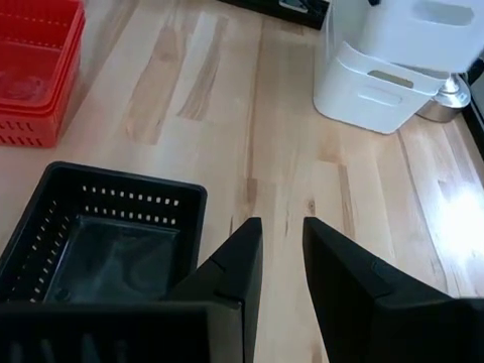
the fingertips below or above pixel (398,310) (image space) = above
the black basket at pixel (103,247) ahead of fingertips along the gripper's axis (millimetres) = 125
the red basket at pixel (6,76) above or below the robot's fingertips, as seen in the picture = above
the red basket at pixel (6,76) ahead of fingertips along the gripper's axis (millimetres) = 241
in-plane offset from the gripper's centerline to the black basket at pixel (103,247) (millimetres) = left 131; down 82
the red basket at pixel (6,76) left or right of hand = left
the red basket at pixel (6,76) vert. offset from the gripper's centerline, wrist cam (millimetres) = up 39
